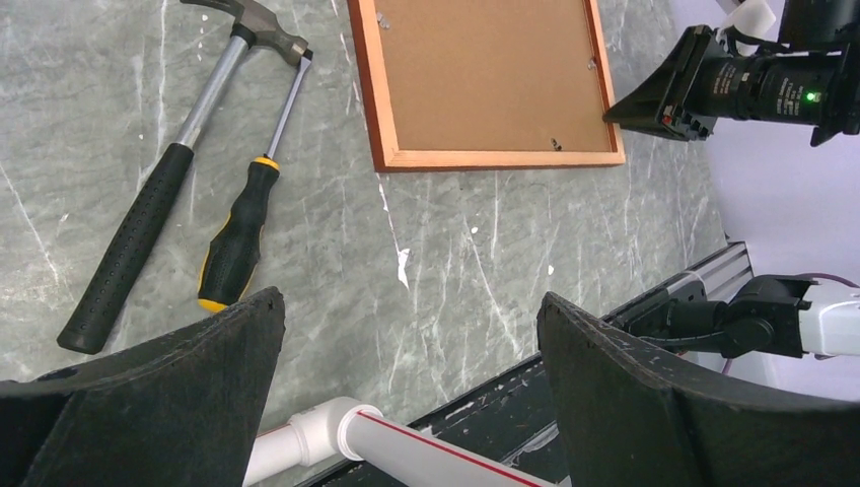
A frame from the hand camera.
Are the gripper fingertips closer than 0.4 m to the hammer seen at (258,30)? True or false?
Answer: True
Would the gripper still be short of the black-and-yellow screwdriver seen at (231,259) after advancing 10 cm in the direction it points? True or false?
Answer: False
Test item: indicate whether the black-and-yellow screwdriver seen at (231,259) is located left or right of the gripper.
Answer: Left
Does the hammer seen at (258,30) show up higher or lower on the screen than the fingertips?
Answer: Higher
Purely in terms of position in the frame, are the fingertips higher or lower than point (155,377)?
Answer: Higher
